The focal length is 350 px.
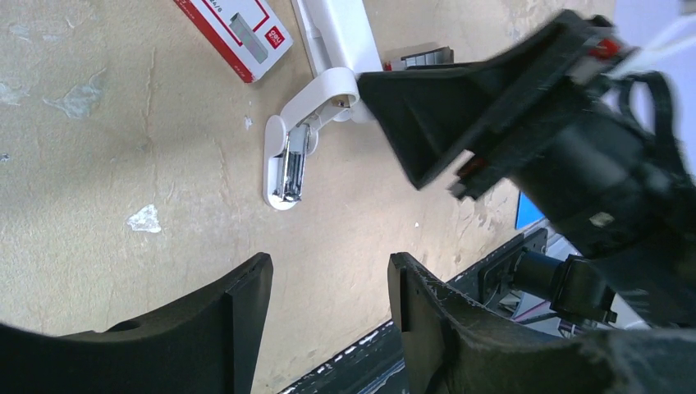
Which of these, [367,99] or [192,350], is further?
[367,99]

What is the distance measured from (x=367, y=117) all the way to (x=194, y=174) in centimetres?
11.3

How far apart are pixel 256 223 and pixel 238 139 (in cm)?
6.0

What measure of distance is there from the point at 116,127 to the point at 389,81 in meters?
0.147

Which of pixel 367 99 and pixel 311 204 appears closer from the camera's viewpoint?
pixel 367 99

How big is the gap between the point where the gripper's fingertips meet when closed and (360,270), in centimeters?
18.9

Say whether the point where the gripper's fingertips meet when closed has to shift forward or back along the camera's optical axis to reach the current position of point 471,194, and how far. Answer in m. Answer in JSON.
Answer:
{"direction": "forward", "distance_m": 0.033}

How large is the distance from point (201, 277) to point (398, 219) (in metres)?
0.190

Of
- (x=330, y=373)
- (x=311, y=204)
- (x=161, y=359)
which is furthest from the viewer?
(x=330, y=373)

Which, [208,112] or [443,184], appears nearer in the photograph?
[208,112]

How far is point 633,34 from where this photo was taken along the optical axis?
59.6 centimetres

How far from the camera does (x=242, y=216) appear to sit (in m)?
0.242

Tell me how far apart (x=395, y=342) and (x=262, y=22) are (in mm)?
335

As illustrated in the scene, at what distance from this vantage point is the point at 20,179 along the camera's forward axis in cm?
16.4

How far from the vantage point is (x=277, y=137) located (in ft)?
0.742

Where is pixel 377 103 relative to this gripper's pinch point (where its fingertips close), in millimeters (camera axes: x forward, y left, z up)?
(53, -21, 80)

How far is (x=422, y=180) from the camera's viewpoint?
19.0 cm

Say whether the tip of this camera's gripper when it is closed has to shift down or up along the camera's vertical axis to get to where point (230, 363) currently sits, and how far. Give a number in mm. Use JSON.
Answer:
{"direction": "down", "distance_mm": 19}

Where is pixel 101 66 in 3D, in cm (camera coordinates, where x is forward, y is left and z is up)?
(17.4, 12.6, 6.7)

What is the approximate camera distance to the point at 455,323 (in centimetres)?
7.5

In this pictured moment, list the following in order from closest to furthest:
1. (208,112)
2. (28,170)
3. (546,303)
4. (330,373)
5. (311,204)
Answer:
(28,170) → (208,112) → (311,204) → (330,373) → (546,303)

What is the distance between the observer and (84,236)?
18.5cm

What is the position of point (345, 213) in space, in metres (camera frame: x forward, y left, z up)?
(0.304, 0.006, -0.011)

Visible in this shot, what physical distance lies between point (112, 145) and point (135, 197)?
0.099 feet

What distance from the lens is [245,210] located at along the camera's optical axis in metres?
0.242

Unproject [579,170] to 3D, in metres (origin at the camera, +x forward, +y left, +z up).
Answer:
(0.156, -0.101, 0.013)

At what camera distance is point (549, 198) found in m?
0.167
